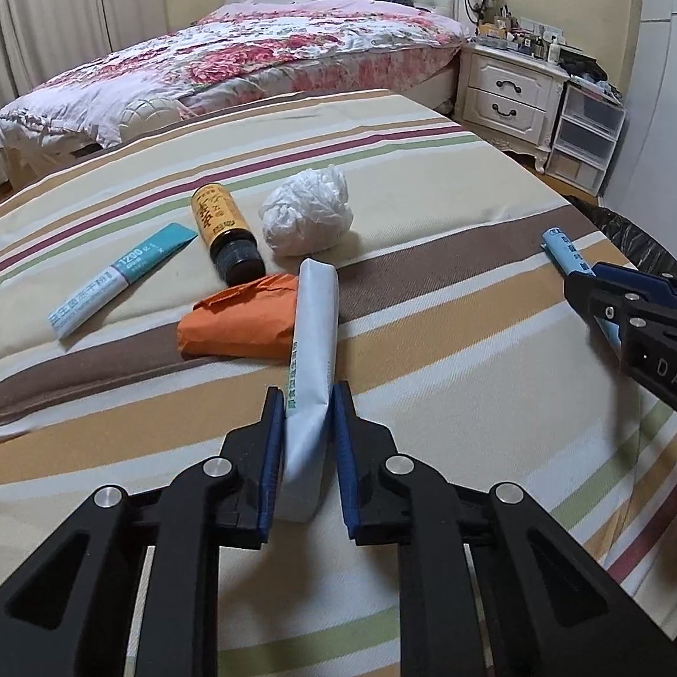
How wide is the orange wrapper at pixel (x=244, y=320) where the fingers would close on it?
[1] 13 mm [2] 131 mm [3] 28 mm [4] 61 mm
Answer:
3
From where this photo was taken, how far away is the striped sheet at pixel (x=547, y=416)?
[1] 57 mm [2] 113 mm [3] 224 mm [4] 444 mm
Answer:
2
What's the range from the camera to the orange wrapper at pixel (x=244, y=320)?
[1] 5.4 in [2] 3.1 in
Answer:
1
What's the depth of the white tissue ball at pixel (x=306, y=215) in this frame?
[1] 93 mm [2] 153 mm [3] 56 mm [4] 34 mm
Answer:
2
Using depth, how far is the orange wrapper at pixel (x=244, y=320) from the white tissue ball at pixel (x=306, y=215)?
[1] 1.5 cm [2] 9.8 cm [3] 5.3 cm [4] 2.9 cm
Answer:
3
